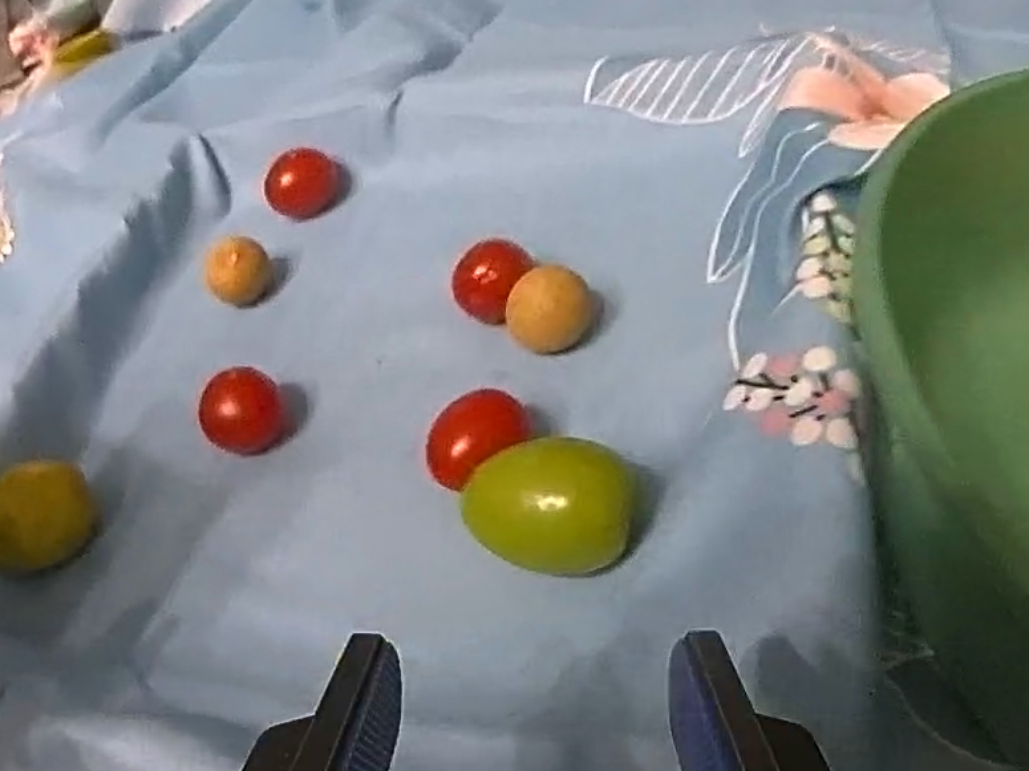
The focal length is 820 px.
Input: Given a 76 millimetres finger opening, is the green fruit near (549, 506) too wide? Return a boolean.
Output: False
Input: From the camera's view, to reach the yellow fruit near (32, 518), which way must the green fruit near (549, 506) travel horizontally?
Output: left
